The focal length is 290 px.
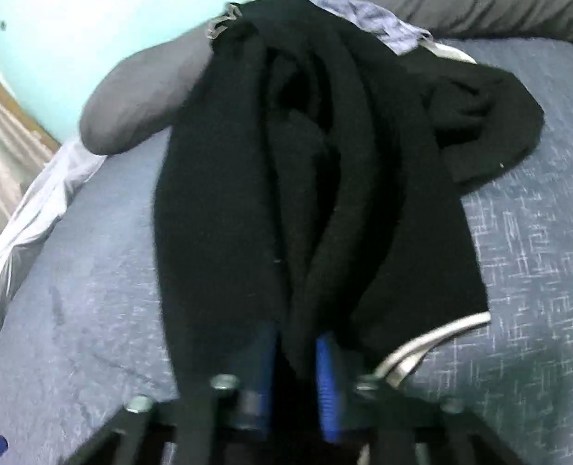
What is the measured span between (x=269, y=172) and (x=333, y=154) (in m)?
0.035

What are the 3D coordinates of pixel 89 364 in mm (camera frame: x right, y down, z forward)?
(-229, 146, 242)

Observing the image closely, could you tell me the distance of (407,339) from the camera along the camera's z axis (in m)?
0.125

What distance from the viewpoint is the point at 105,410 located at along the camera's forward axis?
0.191m

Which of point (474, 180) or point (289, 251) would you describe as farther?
point (474, 180)

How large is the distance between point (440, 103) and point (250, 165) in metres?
0.190

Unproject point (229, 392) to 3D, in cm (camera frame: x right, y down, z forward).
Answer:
(-1.6, 4.5, 7.0)

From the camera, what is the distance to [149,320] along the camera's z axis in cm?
24.0

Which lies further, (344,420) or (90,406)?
(90,406)

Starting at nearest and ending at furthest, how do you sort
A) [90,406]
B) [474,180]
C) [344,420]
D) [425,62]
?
[344,420] < [474,180] < [90,406] < [425,62]

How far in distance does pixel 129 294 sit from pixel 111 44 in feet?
3.631

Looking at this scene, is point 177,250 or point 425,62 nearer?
point 177,250

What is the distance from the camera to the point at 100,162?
0.892m

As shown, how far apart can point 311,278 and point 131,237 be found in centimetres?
34.3

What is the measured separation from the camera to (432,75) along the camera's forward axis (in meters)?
0.238

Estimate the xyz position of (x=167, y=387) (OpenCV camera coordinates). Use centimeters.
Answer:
(-9.4, 11.8, 18.3)

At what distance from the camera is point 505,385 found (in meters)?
0.096

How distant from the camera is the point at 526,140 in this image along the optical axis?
16.9 centimetres

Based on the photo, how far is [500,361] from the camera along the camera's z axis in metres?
0.106

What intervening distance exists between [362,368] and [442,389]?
0.238ft

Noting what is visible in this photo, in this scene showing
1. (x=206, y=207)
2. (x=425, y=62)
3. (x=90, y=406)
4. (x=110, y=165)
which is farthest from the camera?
(x=110, y=165)

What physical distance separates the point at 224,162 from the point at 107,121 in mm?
786

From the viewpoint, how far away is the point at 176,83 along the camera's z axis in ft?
1.851
